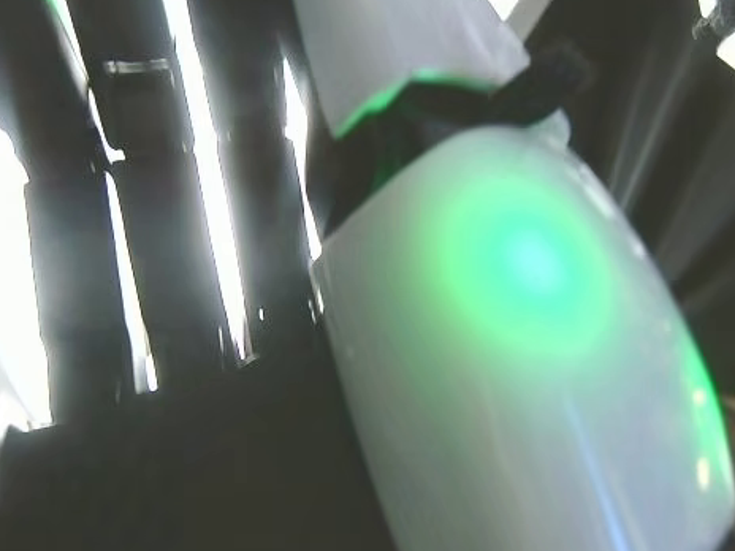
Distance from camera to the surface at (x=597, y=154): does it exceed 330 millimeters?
yes
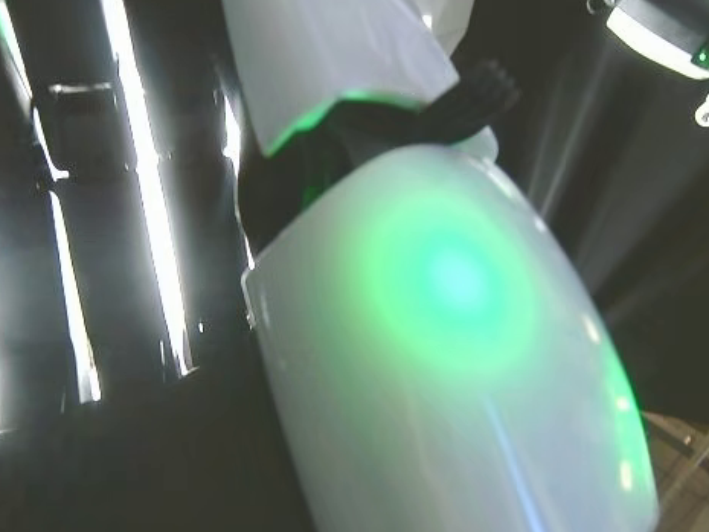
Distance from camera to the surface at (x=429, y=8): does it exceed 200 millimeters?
yes
